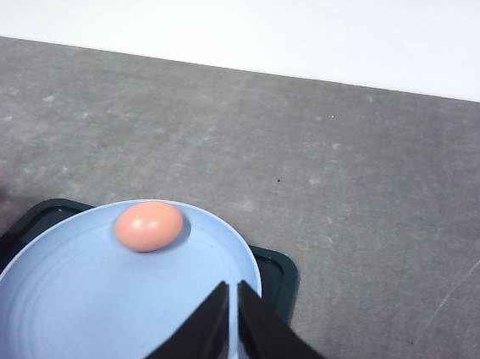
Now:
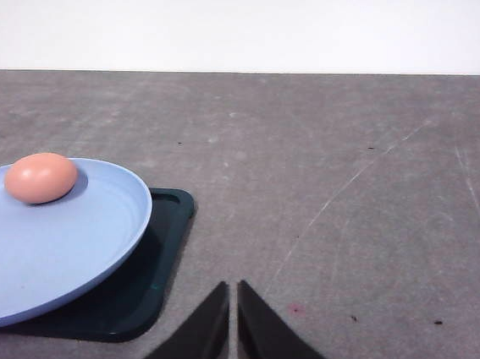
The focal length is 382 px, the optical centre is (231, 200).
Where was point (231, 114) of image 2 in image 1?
[334, 145]
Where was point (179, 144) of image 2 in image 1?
[279, 182]
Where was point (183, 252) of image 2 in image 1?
hidden
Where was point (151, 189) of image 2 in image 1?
[253, 249]
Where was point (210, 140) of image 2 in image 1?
[311, 181]
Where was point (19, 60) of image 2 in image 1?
[115, 43]
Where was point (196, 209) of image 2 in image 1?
[299, 282]
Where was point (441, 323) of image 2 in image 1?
out of view
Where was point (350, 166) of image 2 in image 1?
[472, 247]
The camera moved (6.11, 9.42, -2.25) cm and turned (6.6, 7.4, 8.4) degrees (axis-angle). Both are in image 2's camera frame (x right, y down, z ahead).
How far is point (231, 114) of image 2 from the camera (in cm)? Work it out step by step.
In image 1: (334, 145)
Lens distortion: small
Corrected for the turn = (334, 145) rotated by (-6.6, -7.4, -8.4) degrees = (276, 180)
Disparity in y = 180 - 114 = 66 px
Pixels from centre = 180 - 200 = -20 px
Depth = (focal length · move down - pixels from centre · move ahead) / disparity = (382 · 9.42 - (-20) · (-2.25)) / 66 = (3598.44 - 45) / 66 = 3553.44 / 66 = 53.8 cm
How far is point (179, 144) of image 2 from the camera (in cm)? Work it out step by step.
In image 1: (279, 182)
Lens distortion: small
Corrected for the turn = (279, 182) rotated by (-6.6, -7.4, -8.4) degrees = (230, 223)
Disparity in y = 223 - 144 = 79 px
Pixels from centre = 223 - 200 = 23 px
Depth = (focal length · move down - pixels from centre · move ahead) / disparity = (382 · 9.42 - 23 · (-2.25)) / 79 = (3598.44 - (-51.75)) / 79 = 3650.19 / 79 = 46.2 cm
